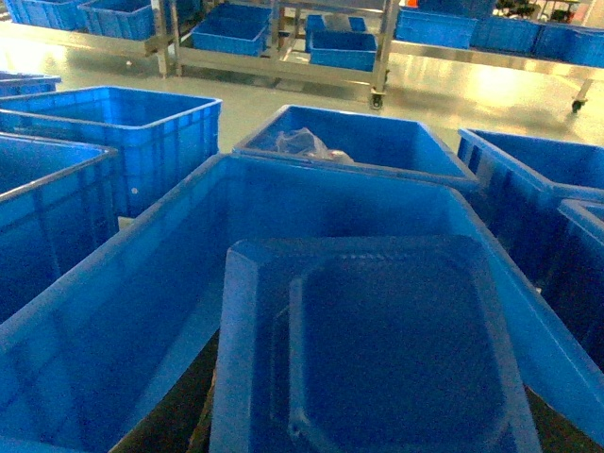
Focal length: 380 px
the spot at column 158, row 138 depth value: 65.5 centimeters
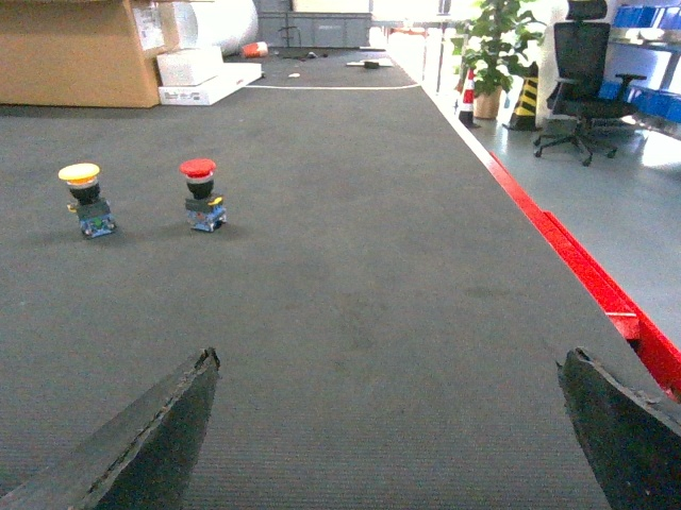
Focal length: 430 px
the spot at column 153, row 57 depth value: 112.1 centimeters
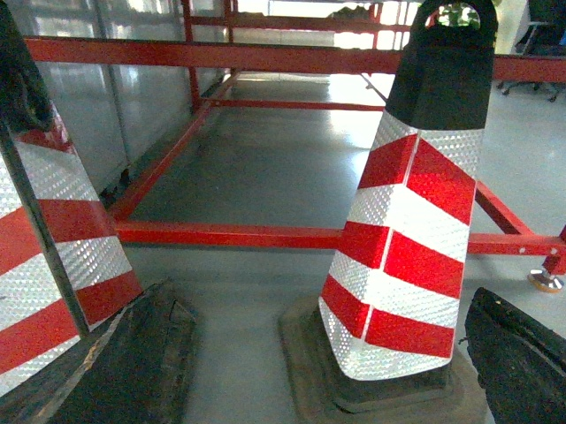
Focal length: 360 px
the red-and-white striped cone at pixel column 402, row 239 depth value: 49.5 centimeters
